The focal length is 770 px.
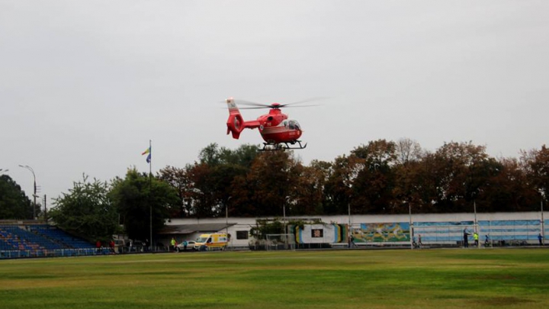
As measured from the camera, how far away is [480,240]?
79.6 meters

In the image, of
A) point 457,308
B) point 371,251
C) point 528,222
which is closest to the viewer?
point 457,308

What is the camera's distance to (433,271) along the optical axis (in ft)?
103

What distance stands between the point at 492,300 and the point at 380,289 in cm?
416

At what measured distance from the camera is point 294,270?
34688 millimetres

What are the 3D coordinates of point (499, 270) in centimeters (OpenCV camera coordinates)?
(923, 475, 3167)

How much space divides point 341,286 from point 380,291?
2.41 meters

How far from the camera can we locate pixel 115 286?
25875 millimetres

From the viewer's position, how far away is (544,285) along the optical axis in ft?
76.9

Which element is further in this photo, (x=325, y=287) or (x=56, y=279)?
(x=56, y=279)

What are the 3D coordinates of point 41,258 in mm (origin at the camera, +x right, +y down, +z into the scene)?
(-21064, 9377, 69875)

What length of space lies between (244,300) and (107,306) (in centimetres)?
355

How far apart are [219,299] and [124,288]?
5.25m

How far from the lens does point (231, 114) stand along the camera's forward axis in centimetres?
6456

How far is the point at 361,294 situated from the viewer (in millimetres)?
21719

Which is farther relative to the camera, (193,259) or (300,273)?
(193,259)

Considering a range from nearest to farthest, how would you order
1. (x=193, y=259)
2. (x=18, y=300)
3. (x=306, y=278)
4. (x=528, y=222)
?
(x=18, y=300)
(x=306, y=278)
(x=193, y=259)
(x=528, y=222)

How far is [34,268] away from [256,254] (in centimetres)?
2553

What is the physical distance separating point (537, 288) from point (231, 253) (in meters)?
49.8

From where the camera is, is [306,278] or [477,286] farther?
[306,278]

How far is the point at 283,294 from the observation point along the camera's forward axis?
73.2 ft

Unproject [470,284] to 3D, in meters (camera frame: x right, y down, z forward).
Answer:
(6.31, 4.17, 24.84)

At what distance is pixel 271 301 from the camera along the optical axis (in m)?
20.2
